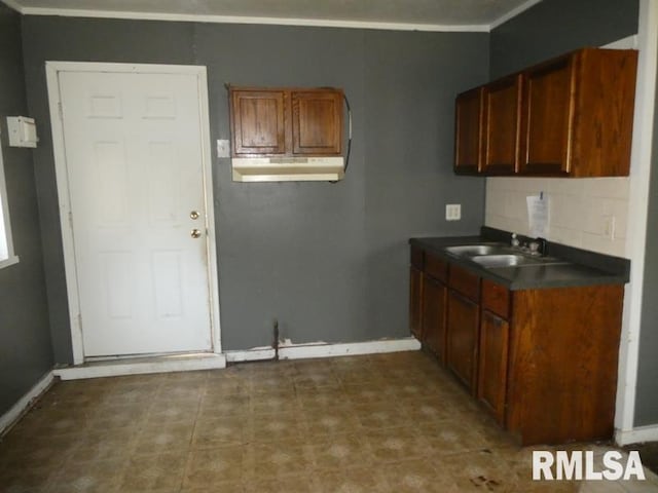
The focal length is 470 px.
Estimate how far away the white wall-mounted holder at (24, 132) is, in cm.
296.1
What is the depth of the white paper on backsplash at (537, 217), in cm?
307.0
